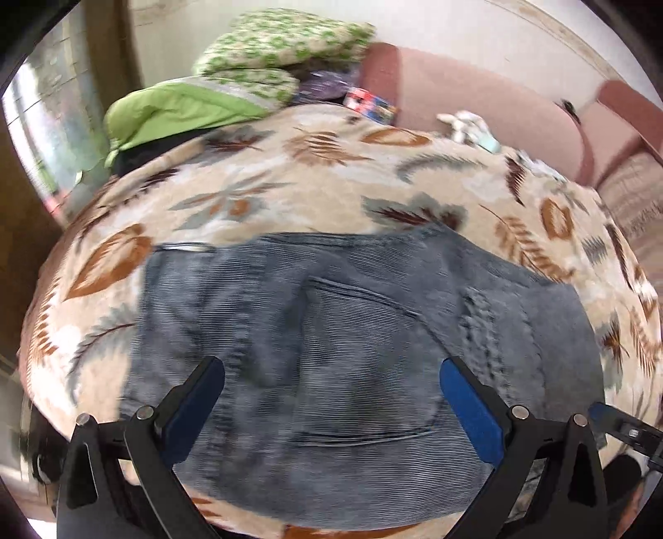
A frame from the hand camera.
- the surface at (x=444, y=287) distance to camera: 20.8 cm
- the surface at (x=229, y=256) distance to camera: 18.3 cm
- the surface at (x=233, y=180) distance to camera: 33.2 cm
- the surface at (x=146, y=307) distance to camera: 16.5 cm
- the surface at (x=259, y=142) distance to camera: 40.5 cm
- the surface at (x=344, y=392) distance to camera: 14.6 cm
